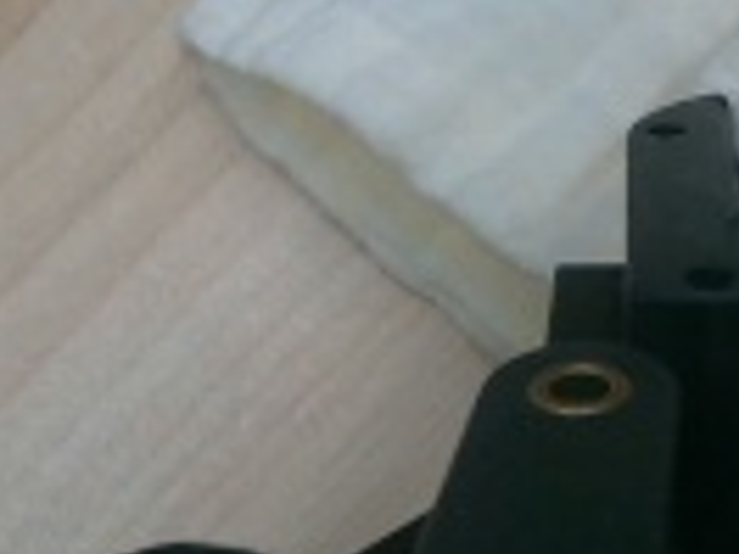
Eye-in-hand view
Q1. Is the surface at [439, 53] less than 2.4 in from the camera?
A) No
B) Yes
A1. A

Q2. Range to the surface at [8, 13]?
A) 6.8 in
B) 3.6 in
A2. A

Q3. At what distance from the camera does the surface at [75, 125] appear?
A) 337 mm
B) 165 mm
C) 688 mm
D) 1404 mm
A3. B

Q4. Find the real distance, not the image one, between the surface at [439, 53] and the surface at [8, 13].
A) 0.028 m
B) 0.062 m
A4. B

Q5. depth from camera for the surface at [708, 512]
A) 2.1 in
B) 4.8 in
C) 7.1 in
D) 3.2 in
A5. D

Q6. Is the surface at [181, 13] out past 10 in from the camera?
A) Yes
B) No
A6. B

